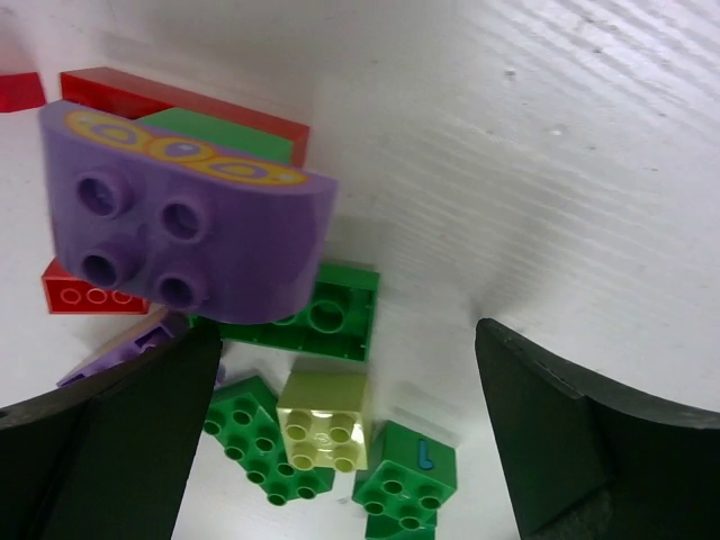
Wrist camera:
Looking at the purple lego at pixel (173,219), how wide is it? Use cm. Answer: 3.4 centimetres.
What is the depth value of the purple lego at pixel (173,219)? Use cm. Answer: 8.2 centimetres.
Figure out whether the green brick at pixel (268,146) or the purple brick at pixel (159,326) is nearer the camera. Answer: The green brick.
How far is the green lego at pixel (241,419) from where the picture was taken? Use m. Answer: 0.177 metres.
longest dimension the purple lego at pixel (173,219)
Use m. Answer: 0.055 metres.
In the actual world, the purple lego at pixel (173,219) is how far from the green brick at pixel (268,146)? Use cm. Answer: 3.5 centimetres.
